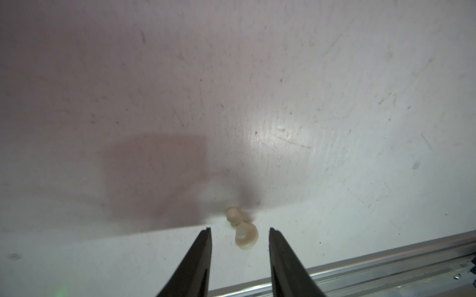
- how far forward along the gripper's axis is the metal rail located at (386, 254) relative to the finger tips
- 46 mm along the approach axis.
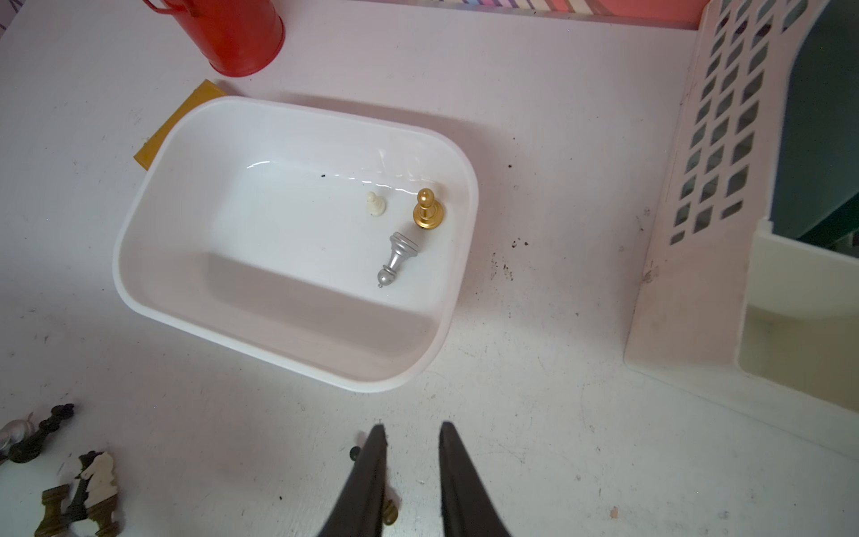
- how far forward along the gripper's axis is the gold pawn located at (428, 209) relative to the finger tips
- 177 mm along the approach axis.
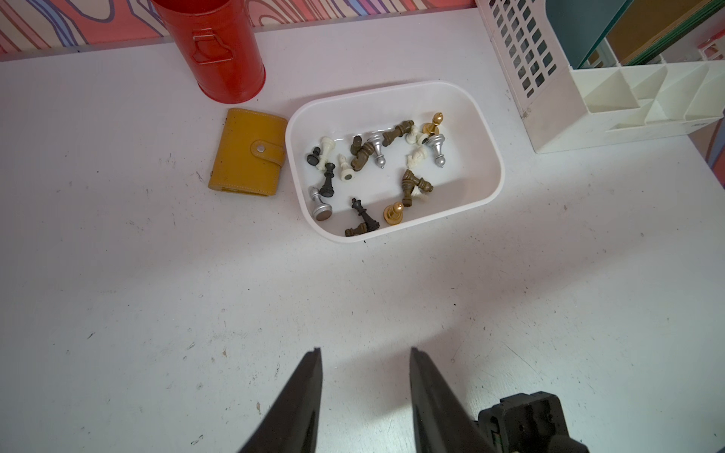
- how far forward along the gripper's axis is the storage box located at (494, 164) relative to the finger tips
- 249 mm along the approach axis.
